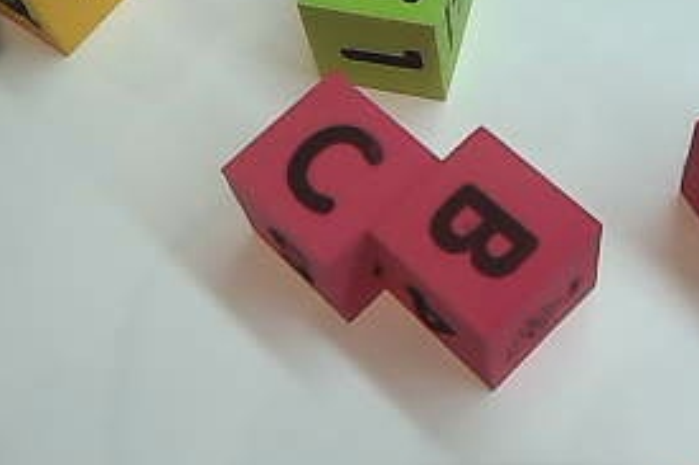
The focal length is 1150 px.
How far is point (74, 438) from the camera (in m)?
0.386
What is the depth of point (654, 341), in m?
0.376
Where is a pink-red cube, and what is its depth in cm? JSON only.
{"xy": [491, 252], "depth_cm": 34.5}
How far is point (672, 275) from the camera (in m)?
0.386
